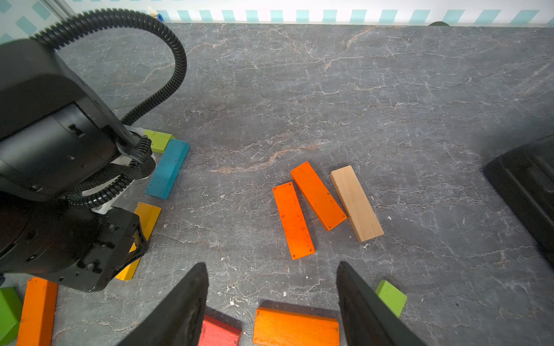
Question: How far laterally do the gripper fingers have to travel to be aligned with the green block at (391,296)?
[a] right: 12.9 centimetres
[b] left: 12.9 centimetres
Answer: [a]

Question: How far laterally do the gripper fingers have to travel to be aligned with the orange building block at (299,239)?
[a] left: 3.2 centimetres
[b] right: 3.2 centimetres
Answer: [b]

Question: Teleop check — nudging the hand 20 centimetres forward, would it still be short of the orange building block at (299,239)?
[a] Yes
[b] No
Answer: [b]

